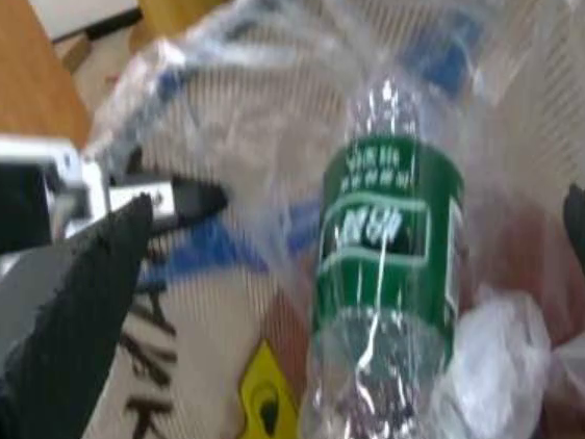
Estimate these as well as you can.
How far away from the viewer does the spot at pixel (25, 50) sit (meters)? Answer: 1.316 m
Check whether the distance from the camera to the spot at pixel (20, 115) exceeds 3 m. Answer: no
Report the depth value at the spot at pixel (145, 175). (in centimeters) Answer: 20.1 cm
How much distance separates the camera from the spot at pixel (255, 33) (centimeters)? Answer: 19.1 cm
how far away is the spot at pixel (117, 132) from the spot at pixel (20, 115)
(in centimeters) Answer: 126.0 cm
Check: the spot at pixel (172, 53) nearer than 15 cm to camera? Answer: no
